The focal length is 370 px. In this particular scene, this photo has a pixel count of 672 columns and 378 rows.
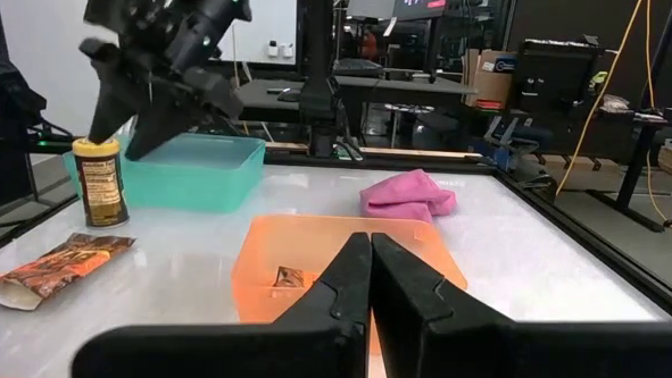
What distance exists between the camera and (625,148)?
3.375 metres

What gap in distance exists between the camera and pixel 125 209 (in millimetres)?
478

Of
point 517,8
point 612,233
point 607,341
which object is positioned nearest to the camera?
point 607,341

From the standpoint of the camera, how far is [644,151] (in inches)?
99.54

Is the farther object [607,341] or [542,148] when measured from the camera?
[542,148]

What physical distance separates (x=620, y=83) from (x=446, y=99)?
292.3 cm

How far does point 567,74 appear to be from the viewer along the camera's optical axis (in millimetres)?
2085

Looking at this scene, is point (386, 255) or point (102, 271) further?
point (102, 271)

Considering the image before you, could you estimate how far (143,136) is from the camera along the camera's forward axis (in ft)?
1.114

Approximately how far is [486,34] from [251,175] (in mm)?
2966

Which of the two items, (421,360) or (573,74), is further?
(573,74)

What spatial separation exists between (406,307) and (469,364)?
0.024 m

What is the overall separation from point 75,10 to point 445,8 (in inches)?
94.85

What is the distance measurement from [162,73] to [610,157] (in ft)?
13.461

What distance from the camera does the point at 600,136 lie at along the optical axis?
334.6cm

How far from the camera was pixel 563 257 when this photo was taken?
47.9cm

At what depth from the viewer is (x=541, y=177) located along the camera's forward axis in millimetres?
2954

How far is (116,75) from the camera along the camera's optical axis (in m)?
0.357

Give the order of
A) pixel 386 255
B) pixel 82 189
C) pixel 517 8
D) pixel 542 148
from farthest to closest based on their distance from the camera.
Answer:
1. pixel 542 148
2. pixel 517 8
3. pixel 82 189
4. pixel 386 255

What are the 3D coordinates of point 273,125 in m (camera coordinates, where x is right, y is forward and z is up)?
(-0.187, 1.105, 0.190)

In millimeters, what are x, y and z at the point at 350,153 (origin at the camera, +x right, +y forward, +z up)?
(31, 780, 74)

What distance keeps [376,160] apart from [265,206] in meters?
0.303

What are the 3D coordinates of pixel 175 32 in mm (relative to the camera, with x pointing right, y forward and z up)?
(-152, 347, 148)
